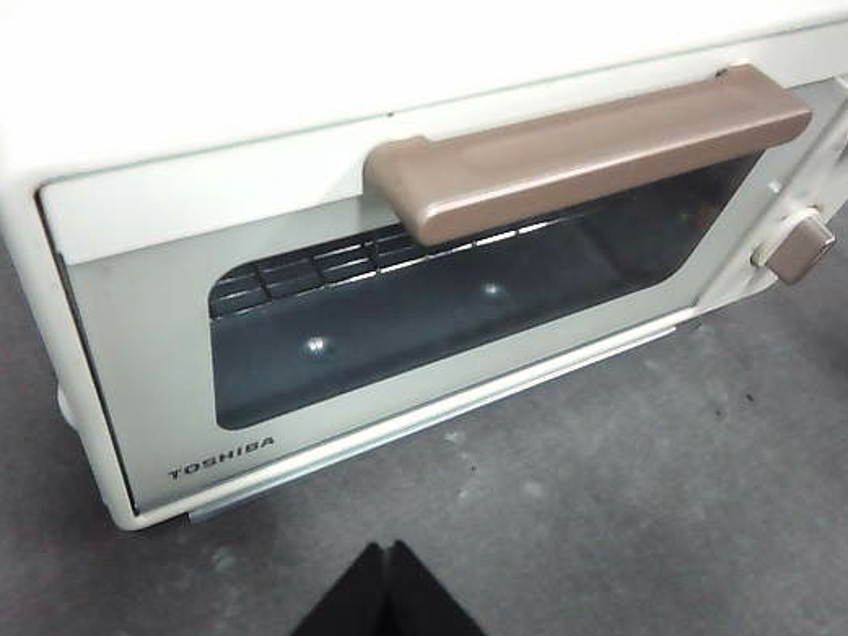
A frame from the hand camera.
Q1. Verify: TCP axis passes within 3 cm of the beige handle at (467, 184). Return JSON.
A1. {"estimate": false}

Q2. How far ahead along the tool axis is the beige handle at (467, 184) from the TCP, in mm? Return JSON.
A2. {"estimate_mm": 77}

